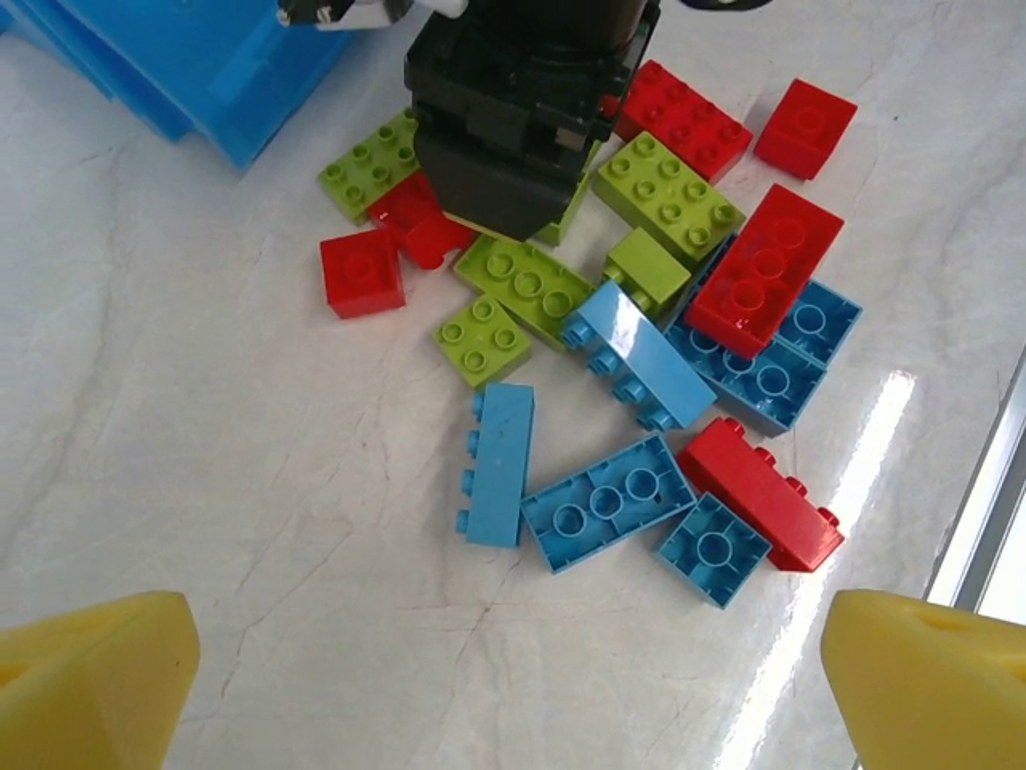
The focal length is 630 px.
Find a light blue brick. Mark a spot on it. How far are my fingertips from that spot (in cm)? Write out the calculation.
Where the fingertips would meet: at (509, 625), depth ≈ 9.3 cm
Light blue brick: at (500, 462), depth ≈ 24.5 cm
Forward = object depth - fingertip depth = 24.5 - 9.3 = 15.2 cm
Right of the fingertips ≈ -0.2 cm
Down from the fingertips ≈ -0.6 cm
Distance = sqrt(forward^2 + right^2 + down^2) = sqrt(15.2^2 + (-0.2)^2 + (-0.6)^2) = 15.2 cm
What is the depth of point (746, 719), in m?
0.244
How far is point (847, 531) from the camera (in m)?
0.260
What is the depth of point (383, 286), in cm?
27.8
